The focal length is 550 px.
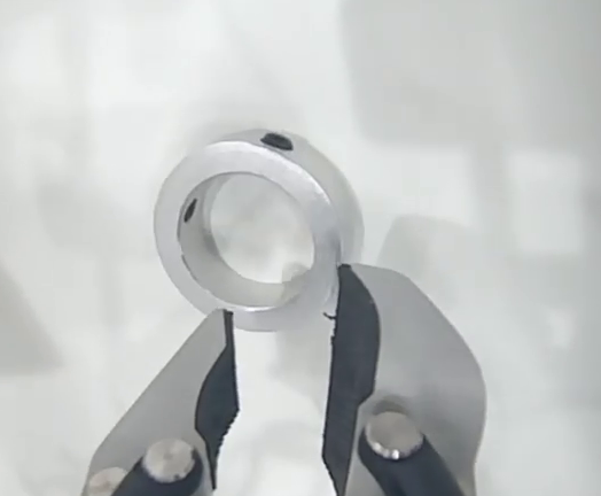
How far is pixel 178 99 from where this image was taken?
14.1 centimetres

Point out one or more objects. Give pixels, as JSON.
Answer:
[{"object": "metal ring", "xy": [325, 212]}]

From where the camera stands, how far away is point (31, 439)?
21.0cm

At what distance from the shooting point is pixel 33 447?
0.212 m

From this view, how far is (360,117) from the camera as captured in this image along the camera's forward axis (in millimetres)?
130

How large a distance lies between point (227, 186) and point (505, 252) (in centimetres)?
7.1

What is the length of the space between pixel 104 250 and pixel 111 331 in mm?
29

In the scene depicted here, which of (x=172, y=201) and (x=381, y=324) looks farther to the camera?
(x=172, y=201)

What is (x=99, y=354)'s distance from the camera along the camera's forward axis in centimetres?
18.1

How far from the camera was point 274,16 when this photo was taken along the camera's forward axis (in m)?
0.127

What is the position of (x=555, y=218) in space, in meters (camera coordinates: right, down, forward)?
(0.057, -0.006, 0.125)

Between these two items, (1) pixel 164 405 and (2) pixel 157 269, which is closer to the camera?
(1) pixel 164 405

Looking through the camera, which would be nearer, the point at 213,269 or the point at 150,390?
the point at 150,390

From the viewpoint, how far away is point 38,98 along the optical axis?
152 mm

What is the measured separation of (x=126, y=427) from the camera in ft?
0.296

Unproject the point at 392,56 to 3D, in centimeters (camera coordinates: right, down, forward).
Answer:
(1.9, -4.1, 12.4)

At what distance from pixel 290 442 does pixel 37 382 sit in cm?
9.8

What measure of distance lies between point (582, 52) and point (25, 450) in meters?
0.233
